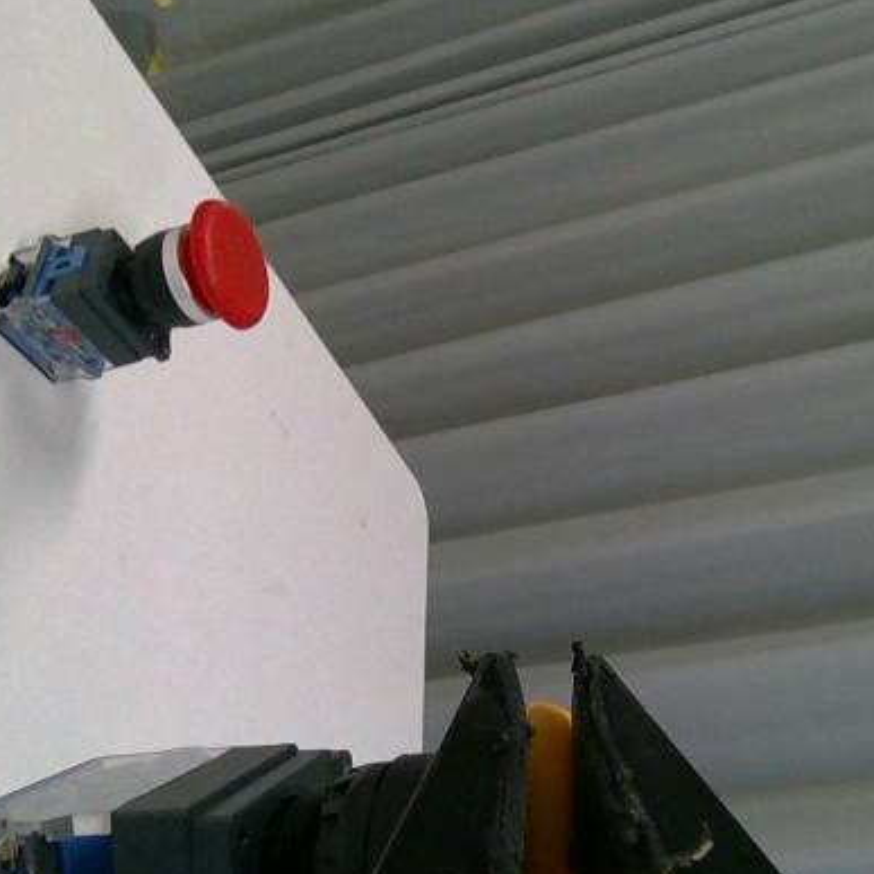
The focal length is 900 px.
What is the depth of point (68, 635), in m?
0.281
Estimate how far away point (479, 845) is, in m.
0.069
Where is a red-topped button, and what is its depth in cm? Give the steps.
Location: (220, 249)
Endpoints: (199, 206), (250, 327)
Size in pixels = sqrt((250 - 199)**2 + (327 - 206)**2) = 131 px
Real size ~ 3.7 cm
Depth = focal length * real size / size in pixels = 900 * 3.7 / 131 = 25.4 cm
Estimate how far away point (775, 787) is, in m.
0.737
